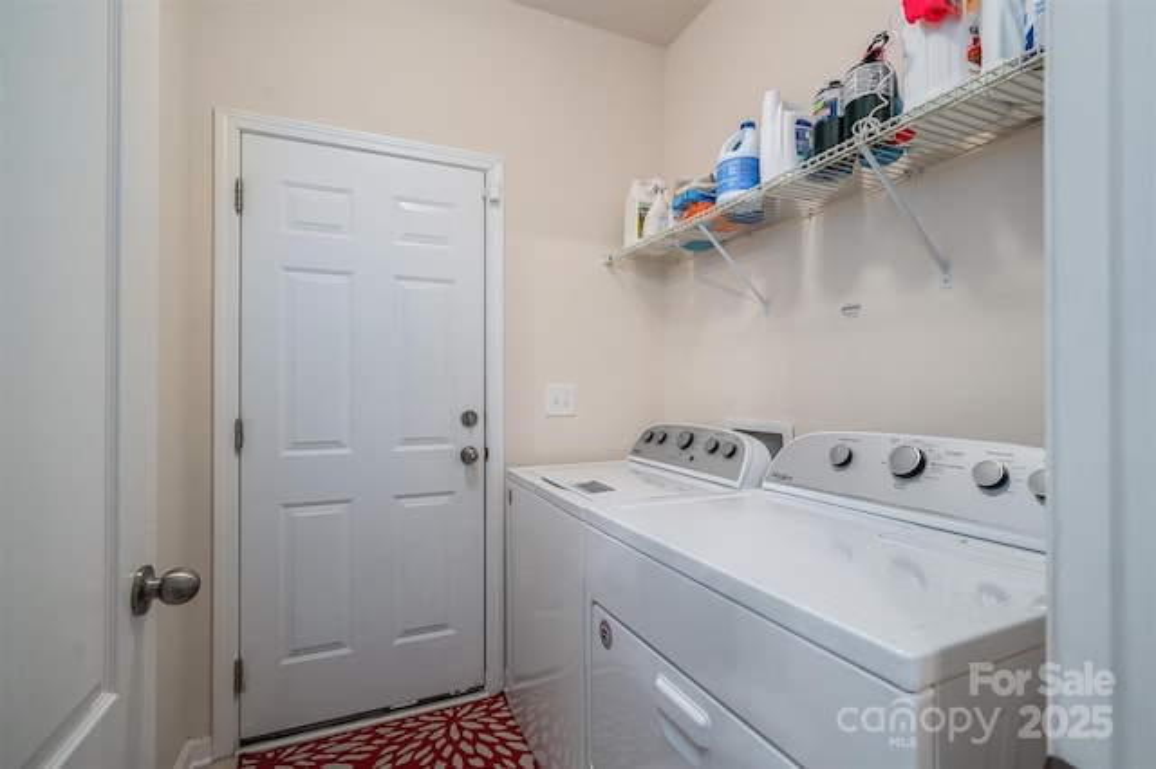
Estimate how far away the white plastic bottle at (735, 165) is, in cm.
152.2
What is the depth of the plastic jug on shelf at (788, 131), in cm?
141.6
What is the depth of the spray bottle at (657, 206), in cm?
200.4
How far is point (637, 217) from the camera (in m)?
2.09
